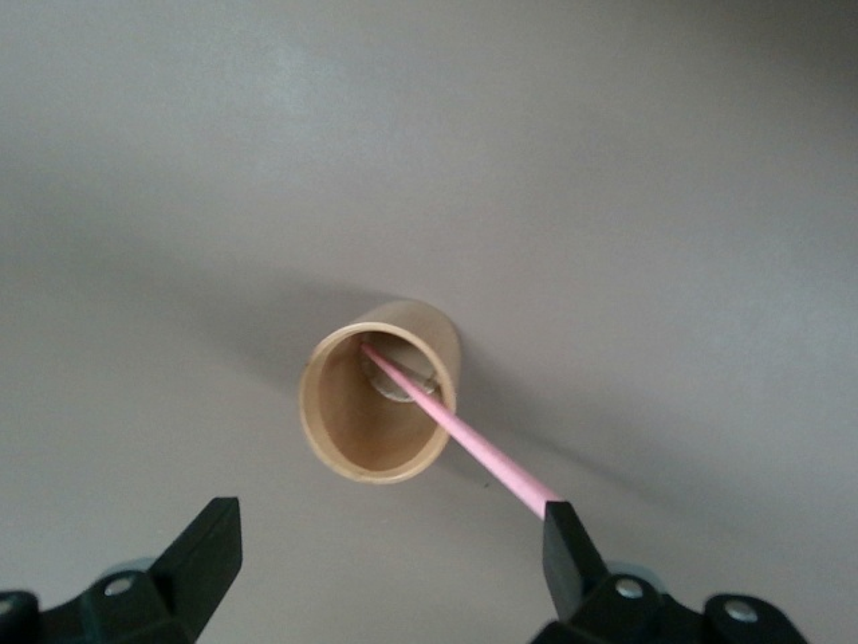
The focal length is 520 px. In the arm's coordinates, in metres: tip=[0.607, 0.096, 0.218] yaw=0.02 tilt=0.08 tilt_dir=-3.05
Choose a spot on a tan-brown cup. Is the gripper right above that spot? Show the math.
Tan-brown cup: pixel (382, 404)
Going straight down, the gripper lands at: (436, 372)
Gap right in the image: about -0.036 m
Gap up in the image: about -0.019 m
Image right, in the arm's axes = (cos(yaw), sin(yaw)) = (cos(0.02), sin(0.02)) = (1.000, 0.020)
Image up, in the arm's axes = (-sin(yaw), cos(yaw)) = (-0.020, 1.000)
Move = gap right * image right + gap up * image up = -0.036 * (1.000, 0.020) + (-0.019) * (-0.020, 1.000) = (-0.036, -0.020) m
Target = tip + move = (0.607, 0.096) + (-0.036, -0.020) = (0.571, 0.076) m
Length of the move = sqrt((-0.036)^2 + (-0.020)^2) = 0.041 m
Lined up (within 0.02 m)? 0.041 >= 0.02, so no
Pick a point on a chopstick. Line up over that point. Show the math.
Chopstick: pixel (463, 435)
Going straight down, the gripper lands at: (436, 372)
Gap right in the image: about 0.020 m
Gap up in the image: about 0.003 m
Image right, in the arm's axes = (cos(yaw), sin(yaw)) = (cos(0.02), sin(0.02)) = (1.000, 0.020)
Image up, in the arm's axes = (-sin(yaw), cos(yaw)) = (-0.020, 1.000)
Move = gap right * image right + gap up * image up = 0.020 * (1.000, 0.020) + 0.003 * (-0.020, 1.000) = (0.020, 0.003) m
Target = tip + move = (0.607, 0.096) + (0.020, 0.003) = (0.627, 0.099) m
Length of the move = sqrt(0.020^2 + 0.003^2) = 0.02022 m
Lined up before the move (within 0.02 m)? 0.02022 >= 0.02, so no
